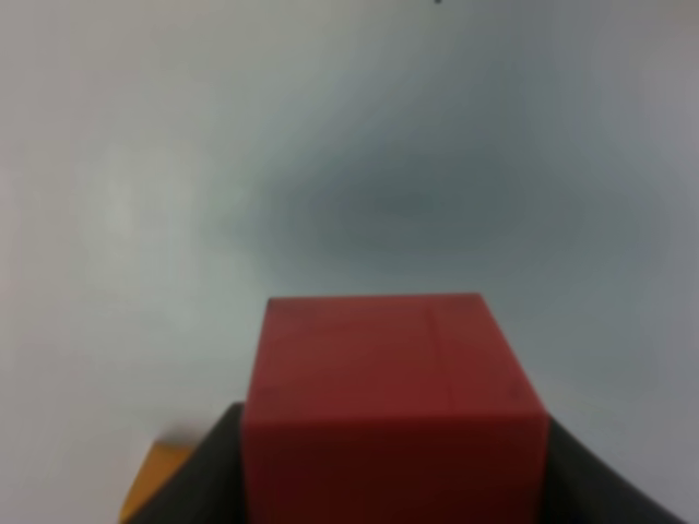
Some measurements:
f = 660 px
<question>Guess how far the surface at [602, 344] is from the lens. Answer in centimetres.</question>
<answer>About 24.1 centimetres.</answer>
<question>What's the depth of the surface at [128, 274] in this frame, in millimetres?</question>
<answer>About 225 millimetres.</answer>
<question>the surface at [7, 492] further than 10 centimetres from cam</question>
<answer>Yep.</answer>
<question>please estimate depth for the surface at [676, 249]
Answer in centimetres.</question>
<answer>About 23.5 centimetres.</answer>
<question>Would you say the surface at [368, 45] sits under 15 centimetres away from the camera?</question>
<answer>Nope.</answer>
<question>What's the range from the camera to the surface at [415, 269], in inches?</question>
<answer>About 9.1 inches.</answer>
